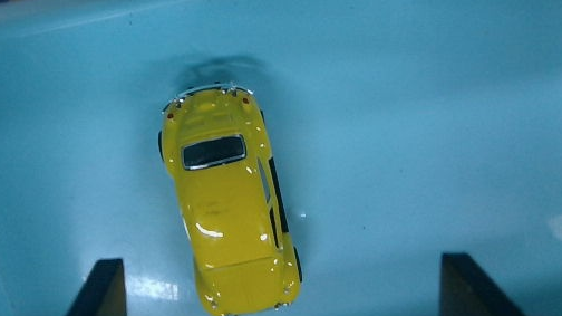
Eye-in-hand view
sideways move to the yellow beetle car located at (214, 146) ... Left 1 inch
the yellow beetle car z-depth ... 8 inches
